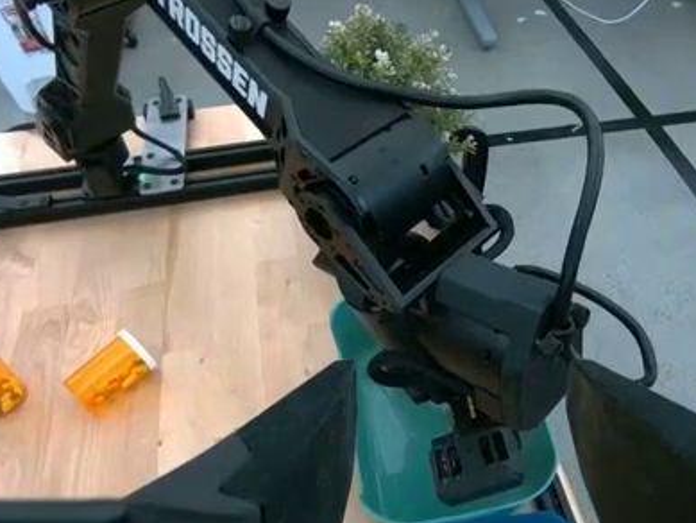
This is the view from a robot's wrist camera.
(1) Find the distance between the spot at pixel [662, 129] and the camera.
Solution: 208.3 centimeters.
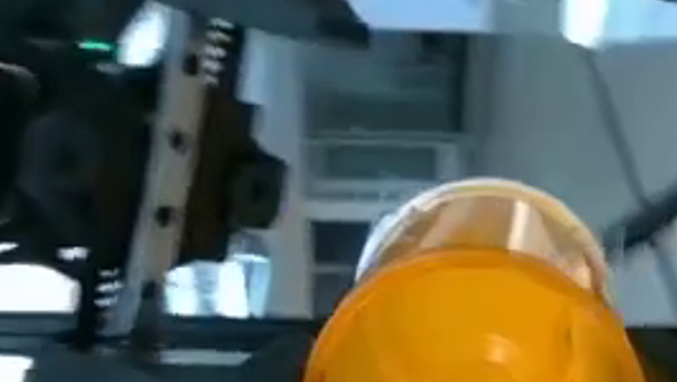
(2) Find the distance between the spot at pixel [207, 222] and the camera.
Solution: 24.7 centimeters.
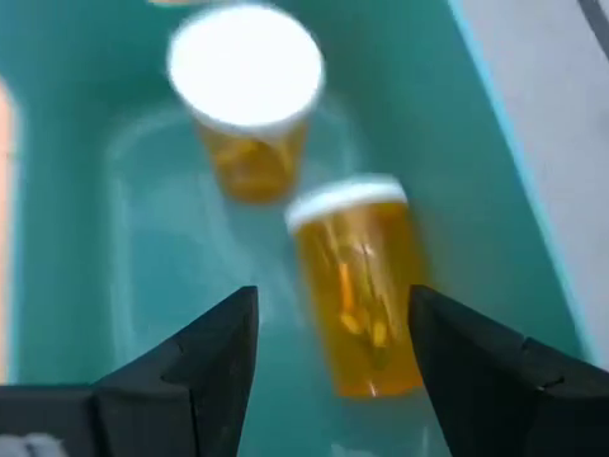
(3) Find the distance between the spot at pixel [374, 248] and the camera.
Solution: 13.9 centimeters.
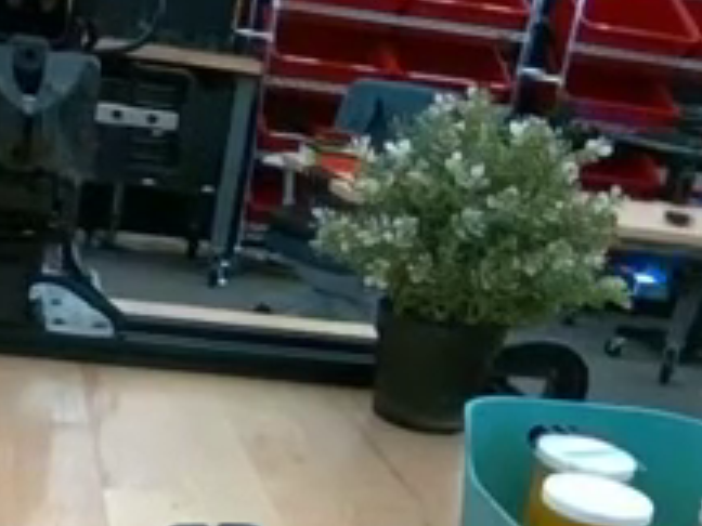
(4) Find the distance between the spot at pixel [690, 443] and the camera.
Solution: 58.4 centimeters.
